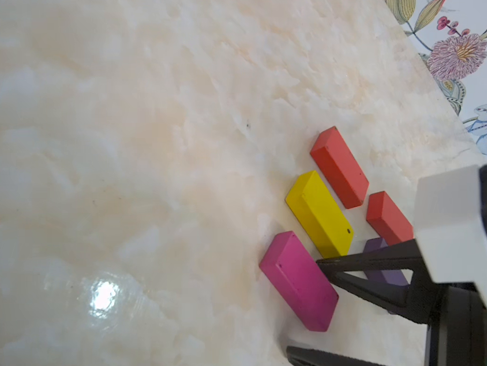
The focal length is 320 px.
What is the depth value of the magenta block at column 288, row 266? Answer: 7.5 inches
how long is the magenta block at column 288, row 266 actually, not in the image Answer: 2.5 inches
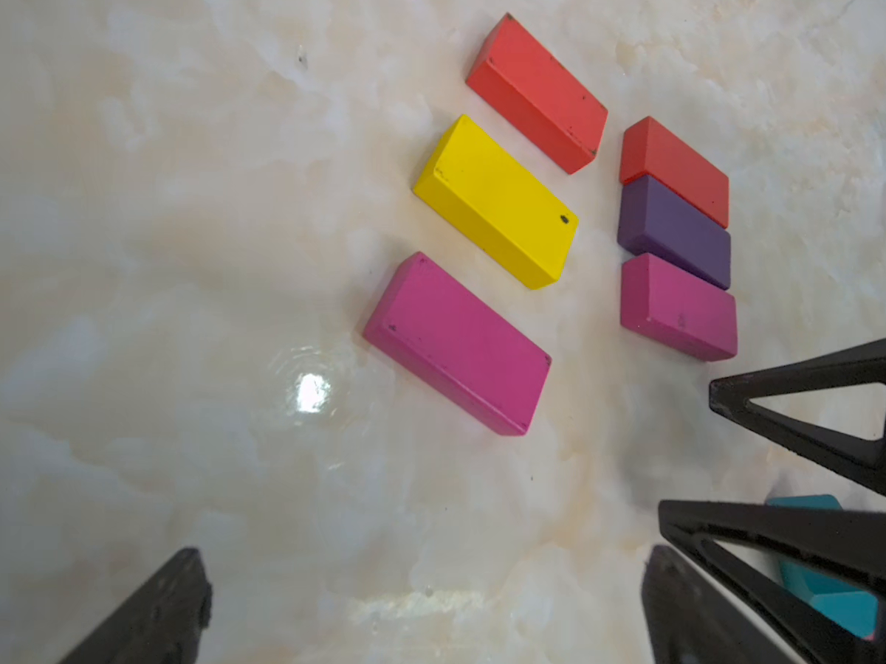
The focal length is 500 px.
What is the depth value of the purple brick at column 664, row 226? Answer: 8.6 inches
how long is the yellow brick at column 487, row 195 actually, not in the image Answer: 2.4 inches
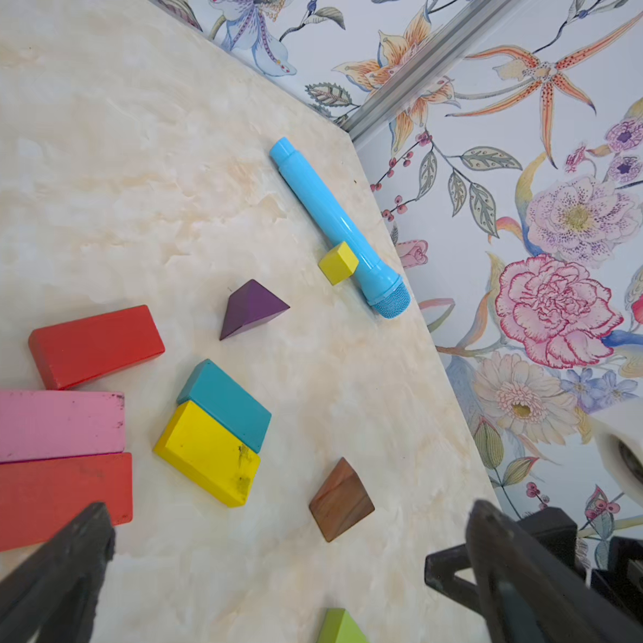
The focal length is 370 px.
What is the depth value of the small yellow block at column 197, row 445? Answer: 8.1 inches
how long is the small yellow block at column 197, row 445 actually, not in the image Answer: 2.4 inches
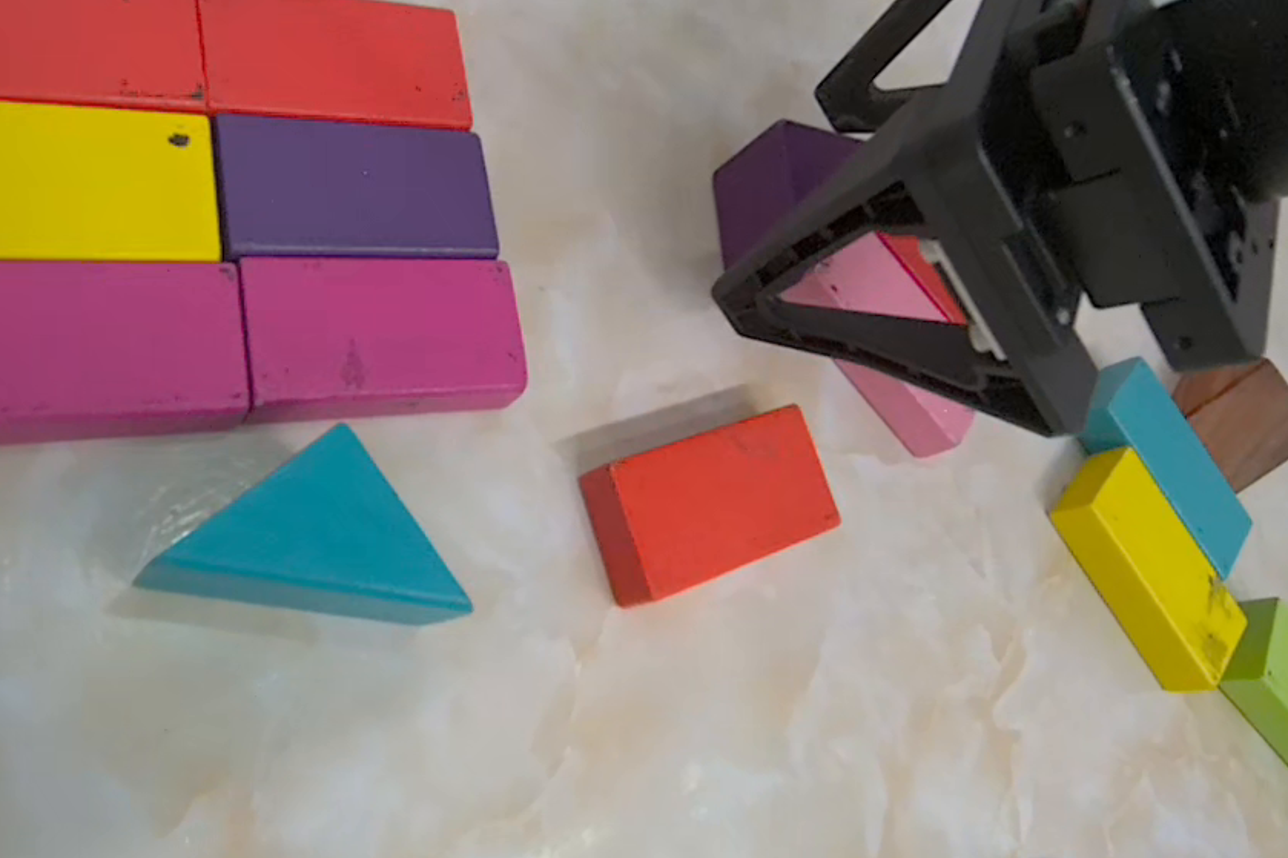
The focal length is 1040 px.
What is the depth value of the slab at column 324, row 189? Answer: 8.5 inches
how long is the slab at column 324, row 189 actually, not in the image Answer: 2.3 inches
